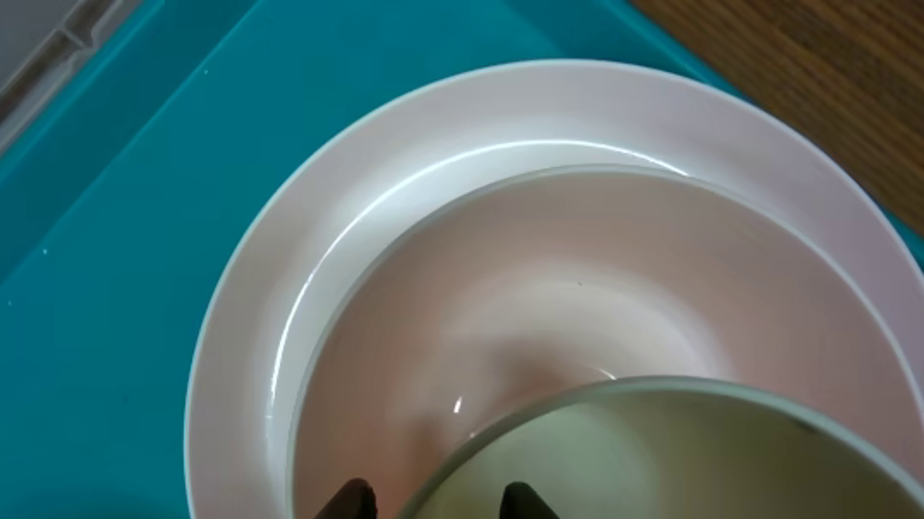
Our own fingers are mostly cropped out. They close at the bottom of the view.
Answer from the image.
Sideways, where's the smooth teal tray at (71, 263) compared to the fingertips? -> Left: 10.9 cm
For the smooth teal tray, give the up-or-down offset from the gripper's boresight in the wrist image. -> Up: 1.4 cm
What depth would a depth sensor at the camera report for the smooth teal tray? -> 16.6 cm
